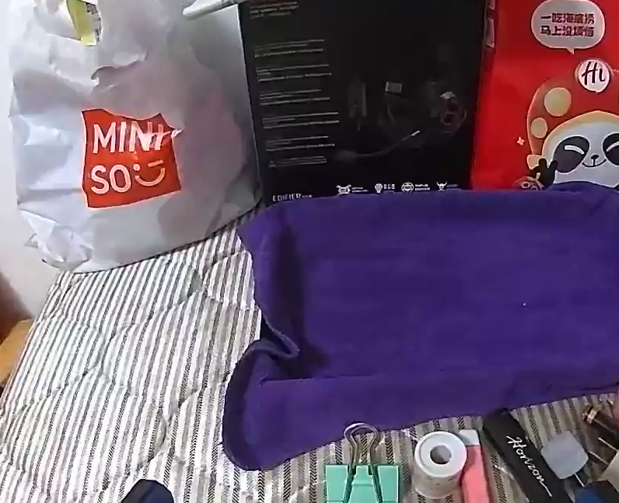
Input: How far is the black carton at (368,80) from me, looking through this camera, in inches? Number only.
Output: 16.1
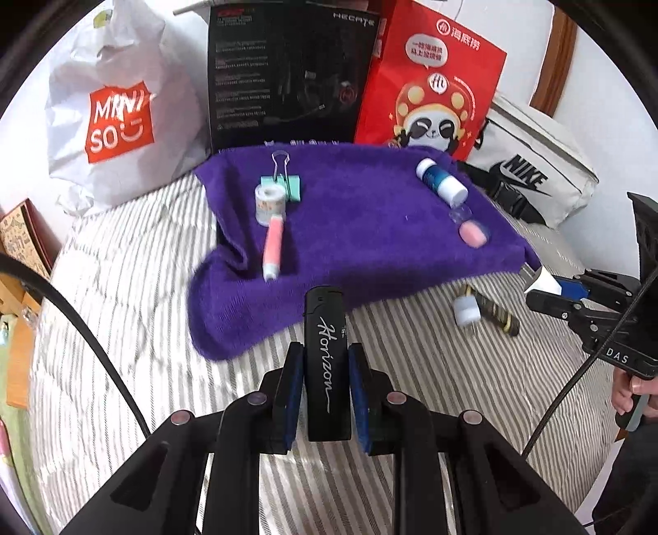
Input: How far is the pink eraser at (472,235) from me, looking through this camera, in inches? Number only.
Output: 9.9
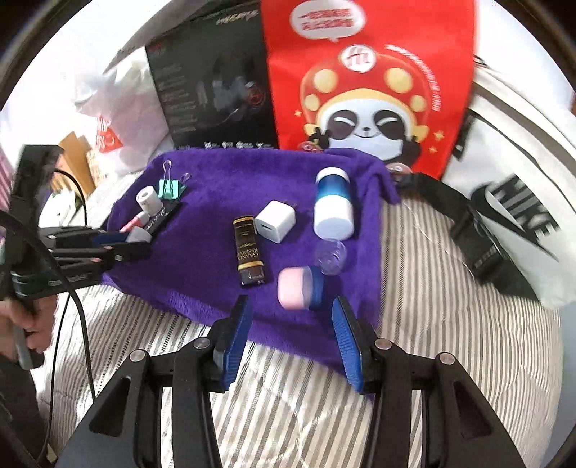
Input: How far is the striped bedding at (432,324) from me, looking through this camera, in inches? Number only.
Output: 6.2
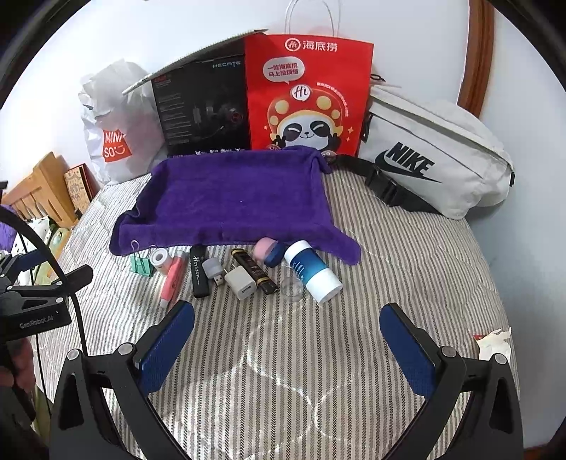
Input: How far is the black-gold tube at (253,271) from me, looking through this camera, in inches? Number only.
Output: 10.3
